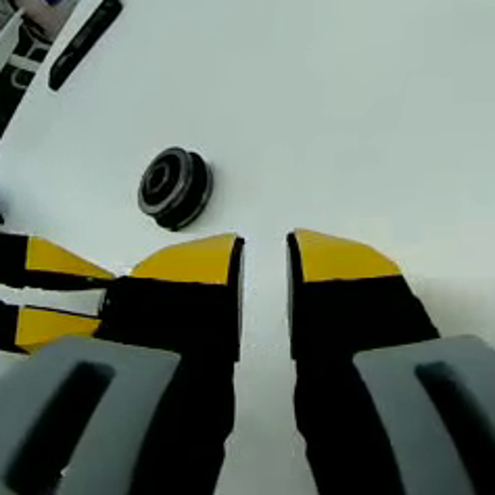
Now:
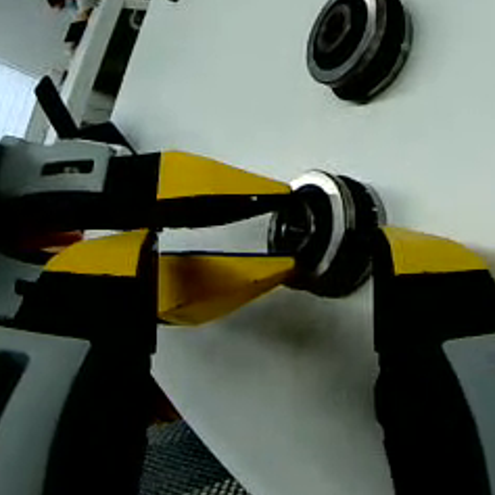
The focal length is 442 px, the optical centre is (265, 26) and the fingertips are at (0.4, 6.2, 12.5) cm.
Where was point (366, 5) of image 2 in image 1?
[180, 166]
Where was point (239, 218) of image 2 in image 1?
[79, 289]
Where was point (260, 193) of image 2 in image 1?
[94, 276]
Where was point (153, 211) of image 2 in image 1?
[21, 276]
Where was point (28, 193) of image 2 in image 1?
out of view
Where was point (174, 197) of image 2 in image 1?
[36, 269]
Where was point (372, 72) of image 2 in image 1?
[177, 214]
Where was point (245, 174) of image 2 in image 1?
[86, 263]
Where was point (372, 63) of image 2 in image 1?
[177, 209]
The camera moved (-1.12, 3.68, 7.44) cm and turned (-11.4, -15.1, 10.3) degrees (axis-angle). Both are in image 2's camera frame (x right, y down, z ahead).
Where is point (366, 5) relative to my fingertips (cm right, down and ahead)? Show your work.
Match in image 1: (180, 166)
Lens distortion: too large to triangulate
Depth ≈ 15.7 cm
Right of the camera = (x - centre x) × depth / focal length = (366 - 265) × 15.7 / 442 = 3.6 cm
Down from the camera = (y - centre y) × depth / focal length = (5 - 26) × 15.7 / 442 = -0.7 cm
Offset = (right, down, depth) - fingertips = (3.6, -0.7, 15.7) - (0.4, 6.2, 12.5) = (3.2, -6.9, 3.2) cm
Would closing now pinch that exact spot? no
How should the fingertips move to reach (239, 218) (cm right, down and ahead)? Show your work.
Match in image 1: (79, 289)
Lens distortion: too large to triangulate
Depth ≈ 14.3 cm
Right of the camera ≈ -0.9 cm
Down from the camera ≈ 6.6 cm
Offset = (right, down, depth) - fingertips = (-0.9, 6.6, 14.3) - (0.4, 6.2, 12.5) = (-1.3, 0.4, 1.8) cm
Would closing now pinch that exact spot? no
